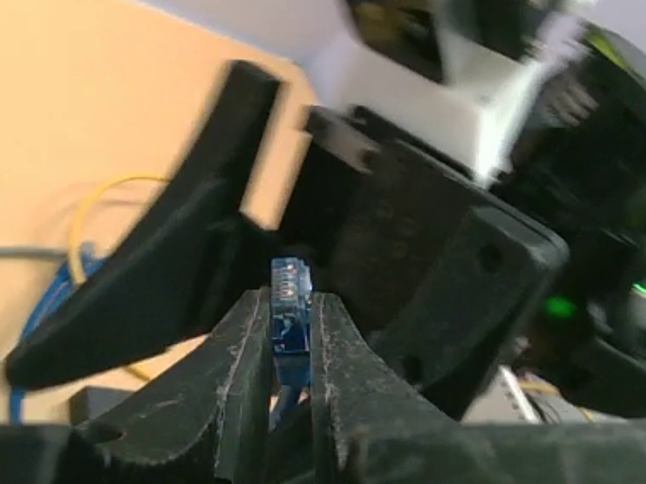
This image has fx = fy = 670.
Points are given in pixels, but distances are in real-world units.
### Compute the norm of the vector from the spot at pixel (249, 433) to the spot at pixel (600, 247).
16.4 cm

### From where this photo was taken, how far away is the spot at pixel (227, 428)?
8.5 cm

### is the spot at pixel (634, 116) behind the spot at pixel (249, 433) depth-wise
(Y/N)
Y

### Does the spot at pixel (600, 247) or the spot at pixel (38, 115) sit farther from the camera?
the spot at pixel (38, 115)

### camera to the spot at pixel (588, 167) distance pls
21.6 cm

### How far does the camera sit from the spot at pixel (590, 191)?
21.9 cm

